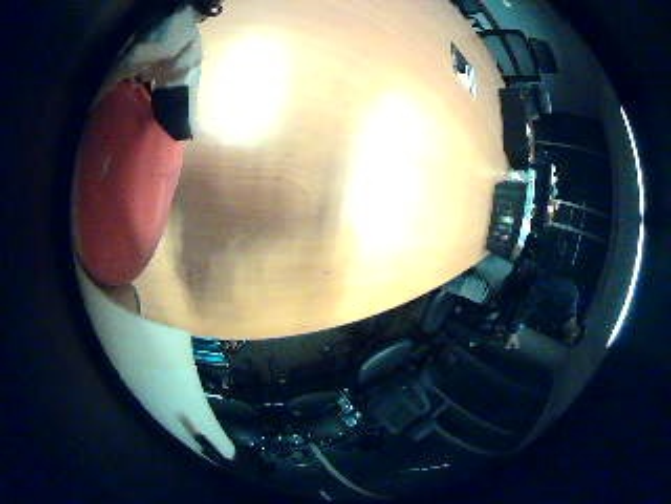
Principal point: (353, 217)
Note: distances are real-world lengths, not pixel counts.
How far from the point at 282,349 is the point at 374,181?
66.22 inches

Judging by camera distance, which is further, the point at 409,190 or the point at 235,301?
the point at 409,190

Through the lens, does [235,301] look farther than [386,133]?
No

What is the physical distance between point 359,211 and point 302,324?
8.06 inches

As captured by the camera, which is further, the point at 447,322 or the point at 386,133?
the point at 447,322

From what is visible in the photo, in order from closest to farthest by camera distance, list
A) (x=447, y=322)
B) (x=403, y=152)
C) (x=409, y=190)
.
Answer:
1. (x=403, y=152)
2. (x=409, y=190)
3. (x=447, y=322)

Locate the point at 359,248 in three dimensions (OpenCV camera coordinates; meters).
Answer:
(0.009, 0.052, 0.236)

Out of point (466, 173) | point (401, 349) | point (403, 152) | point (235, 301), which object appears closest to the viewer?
point (235, 301)

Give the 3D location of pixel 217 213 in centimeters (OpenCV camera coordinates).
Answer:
(-14.8, -0.2, 13.4)

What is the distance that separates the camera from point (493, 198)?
0.56 meters

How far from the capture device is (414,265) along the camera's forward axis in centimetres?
31.9

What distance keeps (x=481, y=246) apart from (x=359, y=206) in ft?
2.30

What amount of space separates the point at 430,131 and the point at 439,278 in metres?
0.39

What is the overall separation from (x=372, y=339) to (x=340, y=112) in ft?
6.84

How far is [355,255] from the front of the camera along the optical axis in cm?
23.5

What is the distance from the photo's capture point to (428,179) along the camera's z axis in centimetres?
28.6

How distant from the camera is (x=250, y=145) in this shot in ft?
0.45

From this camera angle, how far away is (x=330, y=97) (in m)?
0.17

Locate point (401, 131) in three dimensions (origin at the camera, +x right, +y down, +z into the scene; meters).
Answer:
(0.077, -0.135, 0.230)

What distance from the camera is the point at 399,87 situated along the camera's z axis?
21.0 centimetres

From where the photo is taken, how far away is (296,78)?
140mm

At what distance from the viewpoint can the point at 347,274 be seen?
23.5 centimetres

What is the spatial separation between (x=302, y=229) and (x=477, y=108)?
2.083 feet
